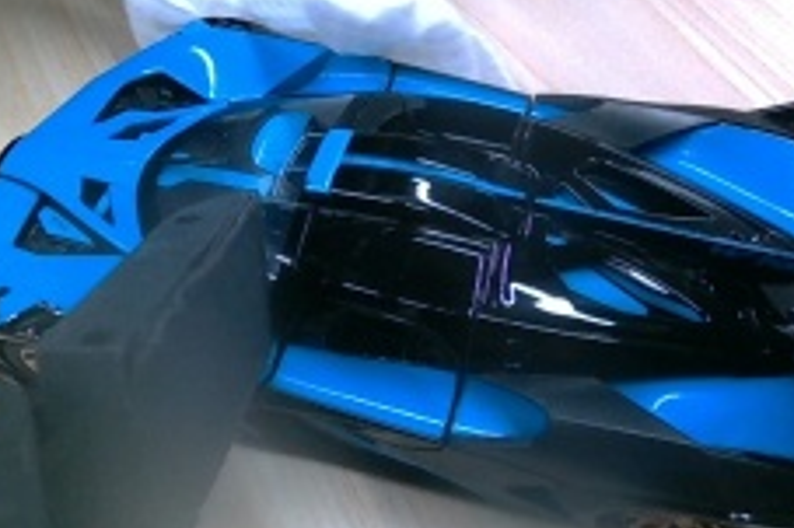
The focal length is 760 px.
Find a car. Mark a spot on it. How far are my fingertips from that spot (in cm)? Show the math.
Where the fingertips would meet: at (527, 239), depth ≈ 11.2 cm
Car: at (536, 250), depth ≈ 10.1 cm
Forward = object depth − fingertip depth = 10.1 − 11.2 = -1.1 cm
Right of the fingertips ≈ 0.0 cm
Down from the fingertips ≈ 0.1 cm
Total distance = √(forward² + right² + down²) = √((-1.1)² + 0.0² + 0.1²) = 1.1 cm
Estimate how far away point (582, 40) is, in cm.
17.6
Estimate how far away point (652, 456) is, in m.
0.09
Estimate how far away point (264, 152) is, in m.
0.12
